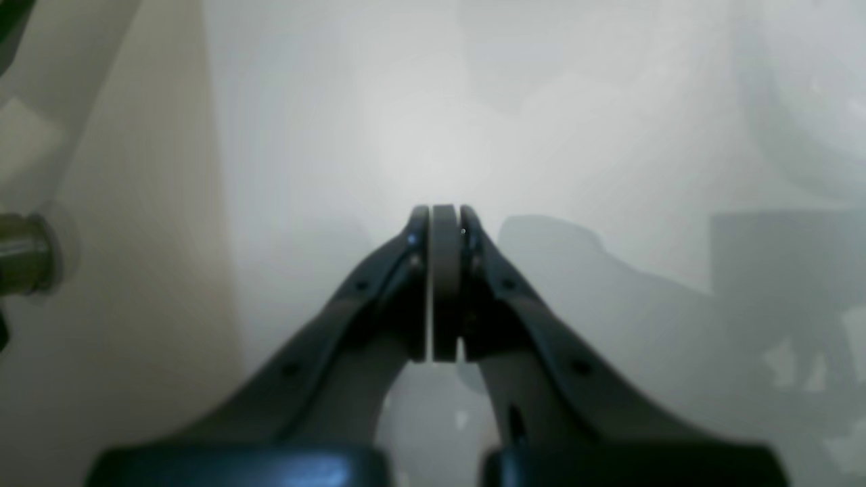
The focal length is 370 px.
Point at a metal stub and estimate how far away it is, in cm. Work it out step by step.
Position in the image: (20, 253)
Edges: (29, 215), (29, 293)
Span in pixels = 293 - 215 = 78 px
Real span: about 5.7 cm
Depth = focal length * real span / span in pixels = 370 * 5.7 / 78 = 27.0 cm
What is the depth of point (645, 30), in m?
0.12
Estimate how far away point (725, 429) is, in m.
0.13
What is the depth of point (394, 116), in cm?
15.5
